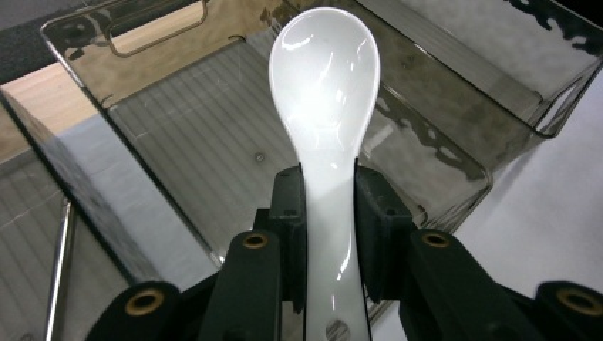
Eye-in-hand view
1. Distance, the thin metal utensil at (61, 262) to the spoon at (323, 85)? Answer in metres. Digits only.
0.217
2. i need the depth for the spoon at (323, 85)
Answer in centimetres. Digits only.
9.0
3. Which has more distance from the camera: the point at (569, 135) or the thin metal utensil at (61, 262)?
point at (569, 135)
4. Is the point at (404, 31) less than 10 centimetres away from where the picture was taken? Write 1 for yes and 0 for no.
0
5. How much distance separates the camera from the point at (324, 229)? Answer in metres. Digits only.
0.092
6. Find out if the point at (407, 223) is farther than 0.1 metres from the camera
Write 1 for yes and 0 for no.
0
